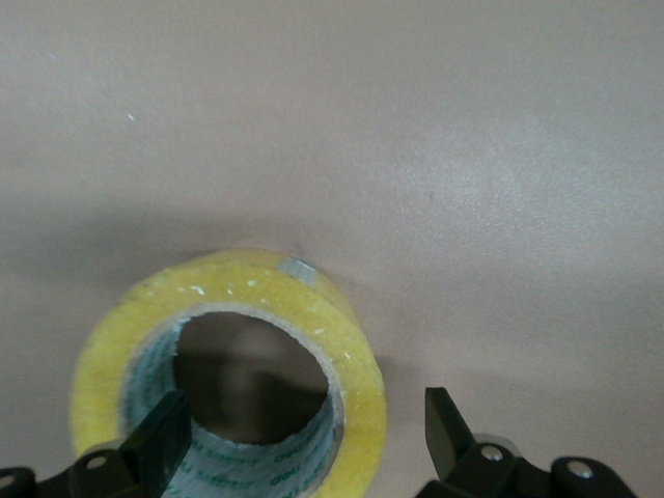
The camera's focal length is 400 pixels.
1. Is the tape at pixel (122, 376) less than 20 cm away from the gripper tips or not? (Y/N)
Y
